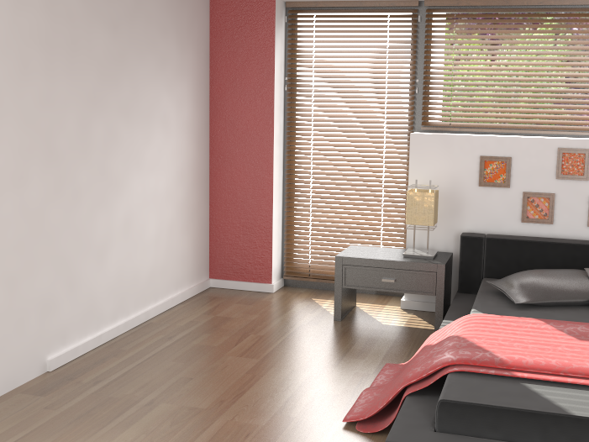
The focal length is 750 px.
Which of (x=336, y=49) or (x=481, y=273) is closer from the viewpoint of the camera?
(x=481, y=273)

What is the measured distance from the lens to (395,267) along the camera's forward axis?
4.62 m

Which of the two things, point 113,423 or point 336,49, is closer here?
point 113,423

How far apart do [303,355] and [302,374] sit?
29cm

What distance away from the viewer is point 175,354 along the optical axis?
4.15 meters

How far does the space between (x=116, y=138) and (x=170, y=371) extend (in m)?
1.38

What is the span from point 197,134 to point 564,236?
259cm

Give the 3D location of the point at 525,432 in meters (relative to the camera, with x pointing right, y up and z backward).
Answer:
(0.83, -0.76, -2.64)

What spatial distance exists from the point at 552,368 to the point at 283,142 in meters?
3.06

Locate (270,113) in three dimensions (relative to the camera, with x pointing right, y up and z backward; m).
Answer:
(-0.17, 0.76, -5.31)

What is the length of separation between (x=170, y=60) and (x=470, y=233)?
88.1 inches

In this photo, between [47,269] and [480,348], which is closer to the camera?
[480,348]

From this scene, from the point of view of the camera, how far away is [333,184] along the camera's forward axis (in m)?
5.42

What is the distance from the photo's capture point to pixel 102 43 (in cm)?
413

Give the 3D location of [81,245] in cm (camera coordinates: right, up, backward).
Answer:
(-114, -13, -409)

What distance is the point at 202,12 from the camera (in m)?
5.24

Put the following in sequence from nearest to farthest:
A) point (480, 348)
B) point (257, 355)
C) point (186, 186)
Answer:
point (480, 348), point (257, 355), point (186, 186)

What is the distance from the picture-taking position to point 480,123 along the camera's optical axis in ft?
16.6

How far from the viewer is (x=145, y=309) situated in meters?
4.78

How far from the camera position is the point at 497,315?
3731 mm

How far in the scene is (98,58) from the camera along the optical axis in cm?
411

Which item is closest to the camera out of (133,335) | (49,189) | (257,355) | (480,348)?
(480,348)

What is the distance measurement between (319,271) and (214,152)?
117cm
